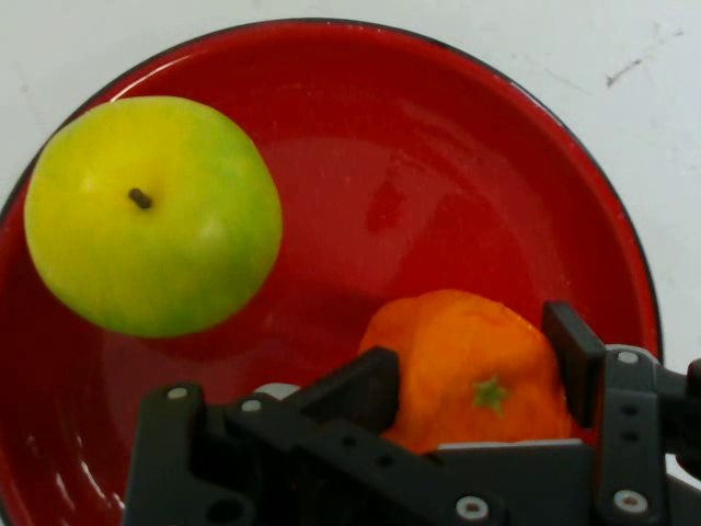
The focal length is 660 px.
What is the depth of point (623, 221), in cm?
23.3
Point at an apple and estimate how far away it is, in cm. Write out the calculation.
Pixel: (151, 213)
Opposite edges: (24, 217), (282, 217)
Apparent size = 282 - 24 = 258 px
Real size ~ 7.5 cm
Distance from the camera = focal length * real size / apparent size = 660 * 7.5 / 258 = 19.2 cm
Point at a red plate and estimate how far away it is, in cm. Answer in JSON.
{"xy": [438, 143], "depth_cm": 26.0}
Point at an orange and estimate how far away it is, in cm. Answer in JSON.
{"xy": [483, 340], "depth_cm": 17.0}
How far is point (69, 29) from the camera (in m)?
0.274
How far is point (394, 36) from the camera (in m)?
0.239
